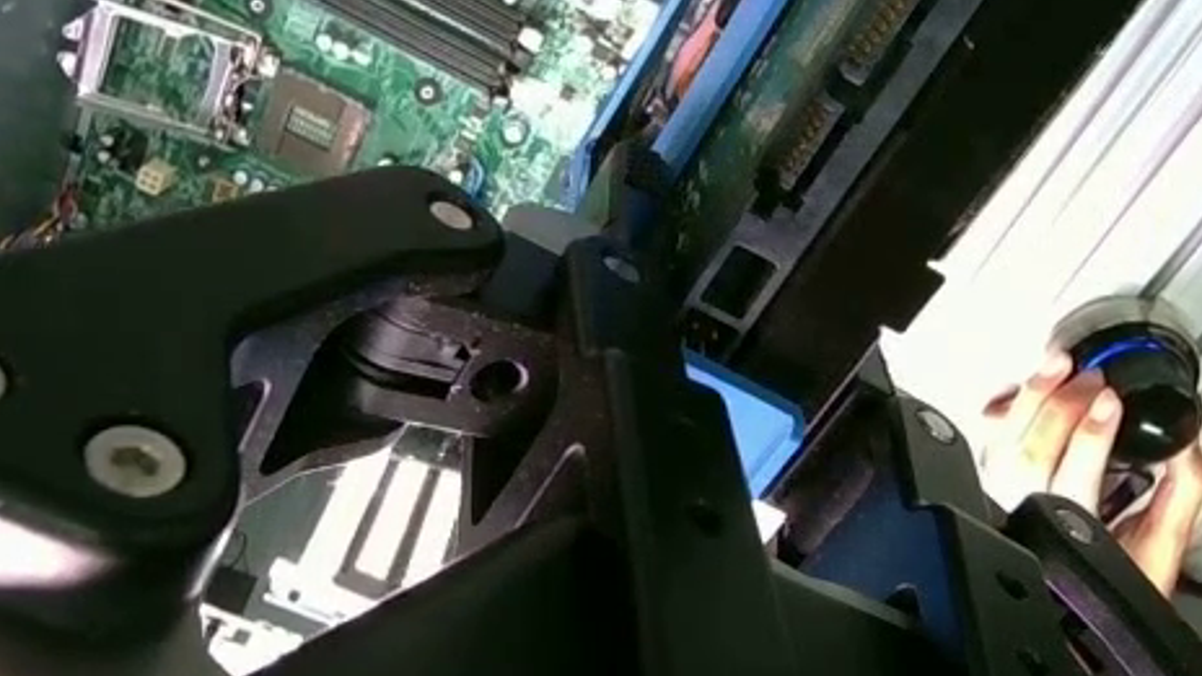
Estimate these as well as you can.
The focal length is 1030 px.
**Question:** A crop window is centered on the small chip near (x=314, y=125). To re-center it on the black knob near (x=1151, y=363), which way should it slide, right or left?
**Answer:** right

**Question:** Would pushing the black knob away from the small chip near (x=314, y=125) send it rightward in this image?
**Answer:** yes

